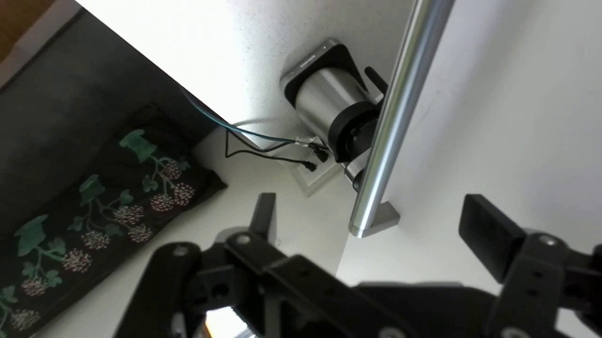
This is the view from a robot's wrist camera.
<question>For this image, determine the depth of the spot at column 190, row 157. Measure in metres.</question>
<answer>approx. 1.105 metres</answer>
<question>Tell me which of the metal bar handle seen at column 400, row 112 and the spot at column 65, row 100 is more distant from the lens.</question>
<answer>the spot at column 65, row 100</answer>
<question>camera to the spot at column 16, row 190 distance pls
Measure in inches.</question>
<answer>approx. 41.9 inches</answer>
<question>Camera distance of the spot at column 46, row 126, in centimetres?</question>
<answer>approx. 98.6 centimetres</answer>
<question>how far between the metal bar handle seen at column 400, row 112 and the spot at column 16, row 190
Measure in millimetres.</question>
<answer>approx. 1295 millimetres</answer>
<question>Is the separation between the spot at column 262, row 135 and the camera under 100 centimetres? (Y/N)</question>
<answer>Y</answer>
